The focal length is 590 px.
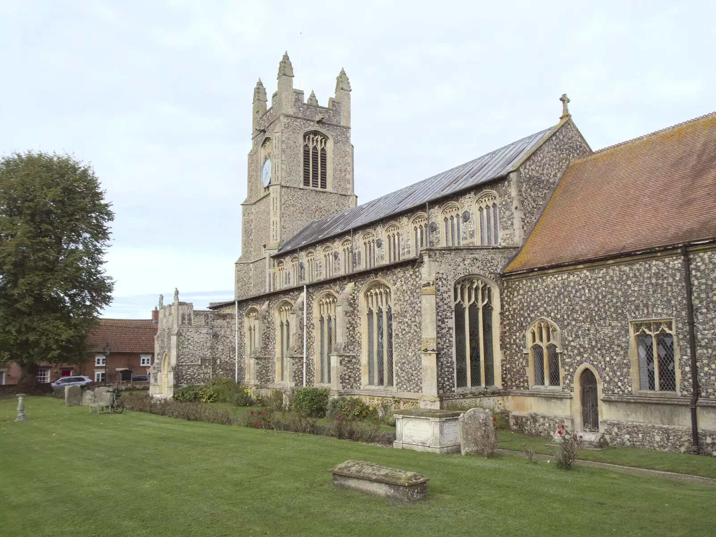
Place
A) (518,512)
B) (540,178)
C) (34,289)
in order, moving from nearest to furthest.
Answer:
(518,512) < (540,178) < (34,289)

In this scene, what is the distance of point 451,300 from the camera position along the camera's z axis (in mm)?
19000

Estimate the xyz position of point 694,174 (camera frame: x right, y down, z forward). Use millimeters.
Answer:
(9699, -2701, 16953)

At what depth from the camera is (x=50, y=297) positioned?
116 feet

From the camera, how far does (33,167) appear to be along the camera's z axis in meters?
34.9

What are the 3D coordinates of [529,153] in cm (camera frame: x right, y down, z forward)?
(622, -418, 2133)

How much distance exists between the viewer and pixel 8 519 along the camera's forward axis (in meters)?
8.48

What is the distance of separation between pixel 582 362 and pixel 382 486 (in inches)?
390

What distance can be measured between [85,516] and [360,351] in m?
15.3

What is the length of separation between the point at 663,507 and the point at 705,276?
745cm

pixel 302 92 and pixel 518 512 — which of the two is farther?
pixel 302 92

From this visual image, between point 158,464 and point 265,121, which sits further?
point 265,121

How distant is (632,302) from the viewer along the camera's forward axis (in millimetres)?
15758

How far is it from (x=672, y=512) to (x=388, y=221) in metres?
20.2

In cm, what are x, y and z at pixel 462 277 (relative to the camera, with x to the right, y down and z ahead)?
(344, 29, 1934)

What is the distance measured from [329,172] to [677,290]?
31.6m

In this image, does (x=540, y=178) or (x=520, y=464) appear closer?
(x=520, y=464)

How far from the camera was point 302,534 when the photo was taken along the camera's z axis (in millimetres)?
7520

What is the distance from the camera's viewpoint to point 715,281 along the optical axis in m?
14.1

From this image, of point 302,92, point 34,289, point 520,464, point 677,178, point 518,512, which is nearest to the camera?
point 518,512

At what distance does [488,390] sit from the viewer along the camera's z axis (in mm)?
19125

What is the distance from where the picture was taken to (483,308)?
1983 centimetres

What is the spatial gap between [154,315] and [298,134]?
28146 millimetres
